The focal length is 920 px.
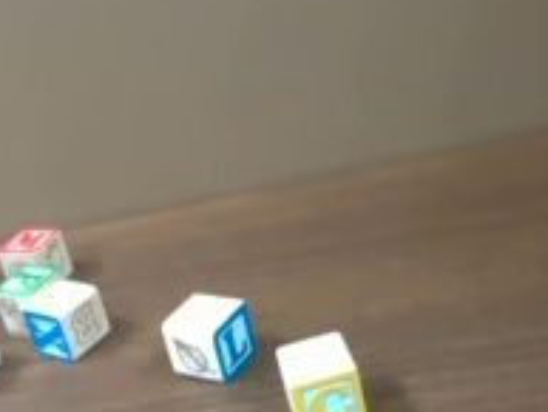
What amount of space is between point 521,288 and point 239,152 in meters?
0.233

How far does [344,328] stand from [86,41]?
0.259 metres

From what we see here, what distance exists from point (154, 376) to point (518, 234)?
8.32 inches

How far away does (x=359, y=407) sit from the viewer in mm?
389

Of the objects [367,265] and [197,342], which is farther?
[367,265]

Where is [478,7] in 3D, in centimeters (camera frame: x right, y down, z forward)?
(13.0, -12.7, 59.3)

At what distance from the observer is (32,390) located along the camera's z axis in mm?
467

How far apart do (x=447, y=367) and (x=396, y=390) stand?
26mm

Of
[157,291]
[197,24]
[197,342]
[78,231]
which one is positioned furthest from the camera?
[78,231]

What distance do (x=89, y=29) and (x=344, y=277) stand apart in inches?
9.08

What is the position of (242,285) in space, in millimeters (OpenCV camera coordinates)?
(-18, 45, 520)

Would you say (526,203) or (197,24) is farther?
(197,24)

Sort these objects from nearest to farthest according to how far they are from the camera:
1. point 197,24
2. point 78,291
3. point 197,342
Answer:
point 197,342, point 78,291, point 197,24

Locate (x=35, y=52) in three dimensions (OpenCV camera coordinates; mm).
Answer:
(-153, -98, 588)

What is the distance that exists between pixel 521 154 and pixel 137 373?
289 mm

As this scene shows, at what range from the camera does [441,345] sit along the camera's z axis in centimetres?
43.3

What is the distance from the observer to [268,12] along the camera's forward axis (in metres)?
0.587

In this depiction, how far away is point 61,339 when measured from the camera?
47.8cm

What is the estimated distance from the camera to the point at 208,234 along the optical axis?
586 mm

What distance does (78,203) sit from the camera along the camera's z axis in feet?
2.079

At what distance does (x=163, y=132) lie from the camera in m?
0.616

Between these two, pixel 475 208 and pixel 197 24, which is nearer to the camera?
pixel 475 208

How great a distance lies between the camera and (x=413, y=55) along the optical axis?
0.604 metres
